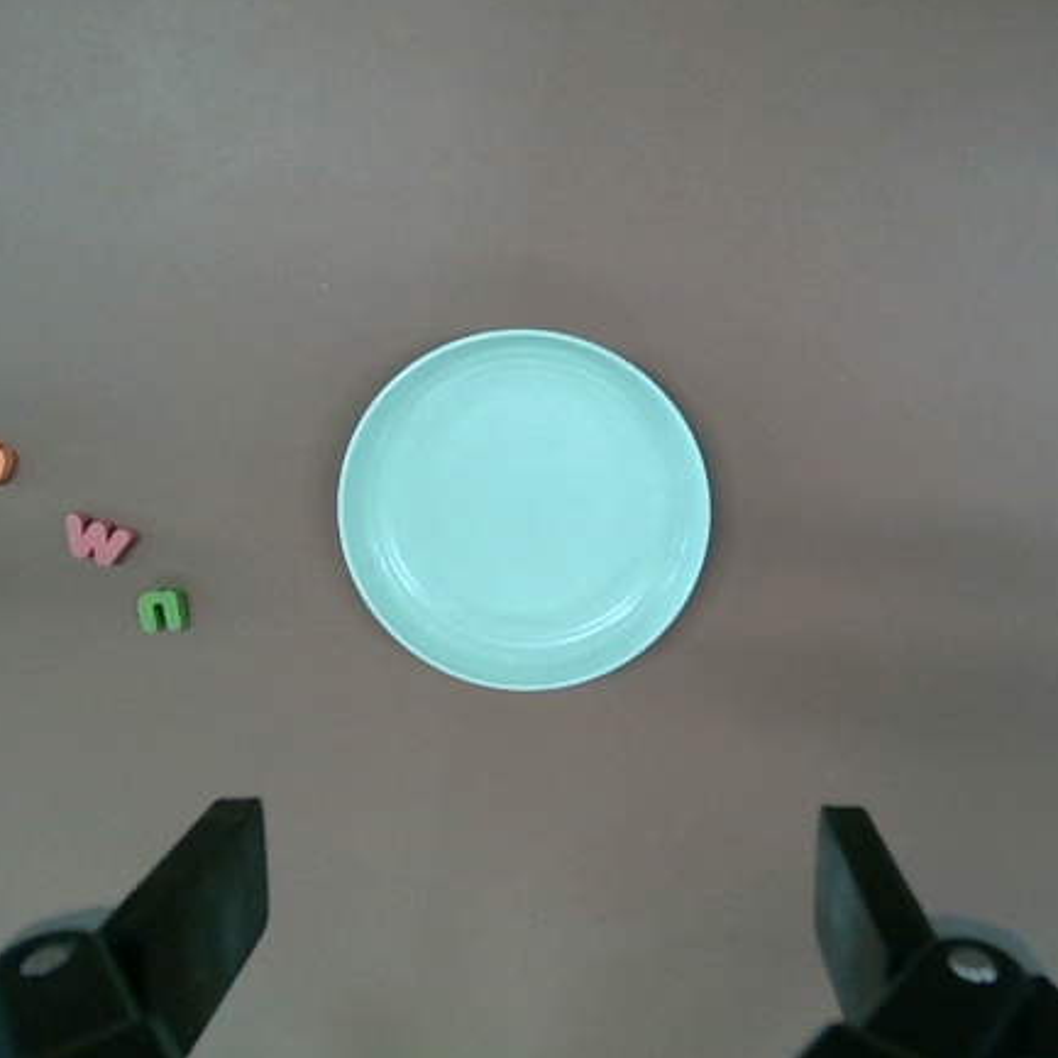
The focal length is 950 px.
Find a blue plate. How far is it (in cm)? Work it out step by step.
Pixel: (521, 477)
Opposite edges: (394, 380), (653, 639)
Apparent size = √((653 − 394)² + (639 − 380)²) = 366 px
Actual size ≈ 19.8 cm
Depth = focal length × actual size / apparent size = 950 × 19.8 / 366 = 51.4 cm
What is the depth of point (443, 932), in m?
0.586
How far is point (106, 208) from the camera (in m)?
0.500
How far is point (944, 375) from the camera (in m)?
0.517
